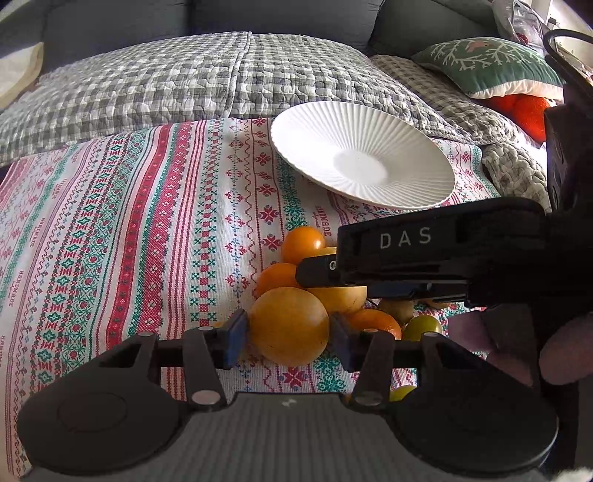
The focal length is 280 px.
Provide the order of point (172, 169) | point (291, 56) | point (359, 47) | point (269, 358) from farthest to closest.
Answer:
point (359, 47), point (291, 56), point (172, 169), point (269, 358)

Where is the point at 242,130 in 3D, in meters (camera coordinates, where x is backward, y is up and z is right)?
(-0.315, 0.153, -0.056)

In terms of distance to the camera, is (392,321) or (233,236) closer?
(392,321)

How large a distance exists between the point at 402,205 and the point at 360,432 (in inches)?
8.57

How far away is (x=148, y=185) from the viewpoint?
24.9 cm

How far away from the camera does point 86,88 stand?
0.296m

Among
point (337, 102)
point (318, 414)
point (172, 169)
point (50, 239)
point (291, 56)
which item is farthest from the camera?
point (291, 56)

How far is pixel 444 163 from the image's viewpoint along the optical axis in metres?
0.276

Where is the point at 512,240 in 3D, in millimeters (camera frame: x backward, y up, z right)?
(-53, 3, 57)

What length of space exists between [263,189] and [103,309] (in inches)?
6.88

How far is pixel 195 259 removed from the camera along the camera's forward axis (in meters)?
0.206

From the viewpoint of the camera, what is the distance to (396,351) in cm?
8.9

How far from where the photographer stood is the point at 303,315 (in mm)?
139

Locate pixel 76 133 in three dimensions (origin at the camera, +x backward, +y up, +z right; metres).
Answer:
(-0.292, 0.179, -0.316)

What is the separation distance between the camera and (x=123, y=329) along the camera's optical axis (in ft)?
0.533

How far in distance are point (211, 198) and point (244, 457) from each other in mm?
229

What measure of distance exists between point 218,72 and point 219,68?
11 millimetres

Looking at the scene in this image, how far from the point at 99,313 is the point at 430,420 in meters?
0.212

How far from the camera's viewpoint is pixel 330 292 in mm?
166

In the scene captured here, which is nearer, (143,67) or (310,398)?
(310,398)

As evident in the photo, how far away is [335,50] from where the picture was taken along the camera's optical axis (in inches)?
21.82

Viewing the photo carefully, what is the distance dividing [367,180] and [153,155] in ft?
0.818

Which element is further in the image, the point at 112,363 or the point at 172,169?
the point at 172,169
